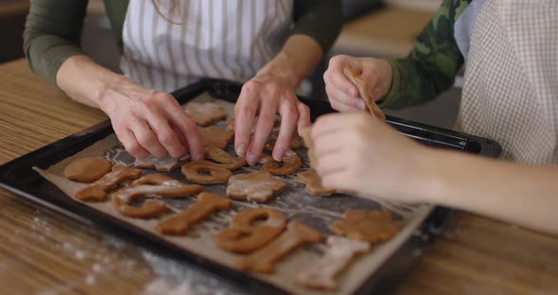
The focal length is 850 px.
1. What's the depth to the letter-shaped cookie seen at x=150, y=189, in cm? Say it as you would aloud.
Ninety-seven centimetres.
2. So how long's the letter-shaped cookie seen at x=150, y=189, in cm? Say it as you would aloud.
Ten centimetres.
